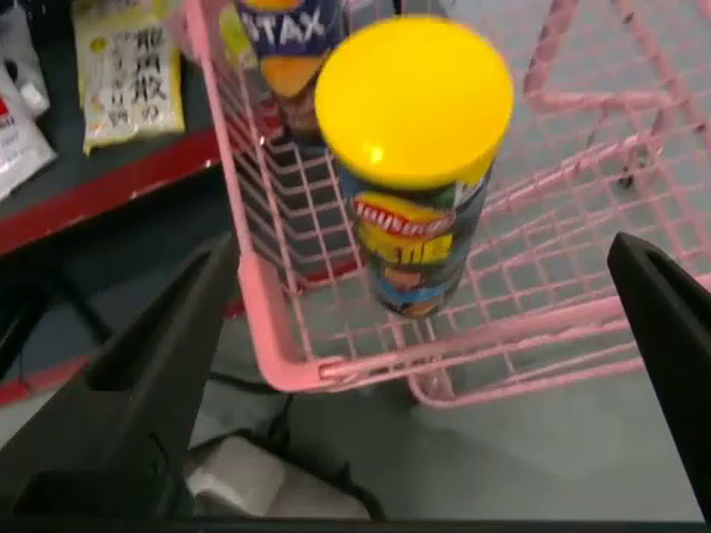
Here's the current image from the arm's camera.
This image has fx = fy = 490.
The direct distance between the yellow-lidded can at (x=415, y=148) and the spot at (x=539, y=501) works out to 87.1 centimeters.
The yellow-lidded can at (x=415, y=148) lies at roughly 16.2 centimeters from the camera.
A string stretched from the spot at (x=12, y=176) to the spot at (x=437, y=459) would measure 79.4 centimeters.
